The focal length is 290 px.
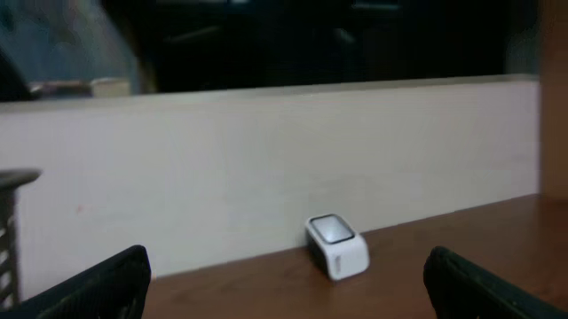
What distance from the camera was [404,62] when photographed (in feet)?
2.645

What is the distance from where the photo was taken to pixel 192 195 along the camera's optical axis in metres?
0.595

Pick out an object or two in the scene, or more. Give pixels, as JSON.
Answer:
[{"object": "dark band", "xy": [337, 40]}]

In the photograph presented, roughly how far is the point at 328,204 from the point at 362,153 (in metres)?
0.148

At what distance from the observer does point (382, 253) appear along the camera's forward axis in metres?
0.620

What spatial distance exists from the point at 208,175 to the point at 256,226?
15.9cm

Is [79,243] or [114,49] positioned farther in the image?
[114,49]

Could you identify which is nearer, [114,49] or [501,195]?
[114,49]

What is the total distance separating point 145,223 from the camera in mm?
576

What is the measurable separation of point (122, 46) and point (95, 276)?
655 mm

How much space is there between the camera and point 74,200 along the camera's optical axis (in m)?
0.536

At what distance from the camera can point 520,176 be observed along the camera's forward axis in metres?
0.881

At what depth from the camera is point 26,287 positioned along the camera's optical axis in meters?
0.531

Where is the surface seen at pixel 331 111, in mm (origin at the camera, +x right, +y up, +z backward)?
(105, 113, -665)

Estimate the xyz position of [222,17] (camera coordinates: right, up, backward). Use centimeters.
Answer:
(-14.4, 32.4, -64.8)

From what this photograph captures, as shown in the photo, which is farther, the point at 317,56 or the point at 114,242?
the point at 317,56

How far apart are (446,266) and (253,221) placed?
0.580 meters

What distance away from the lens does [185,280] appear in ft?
1.894
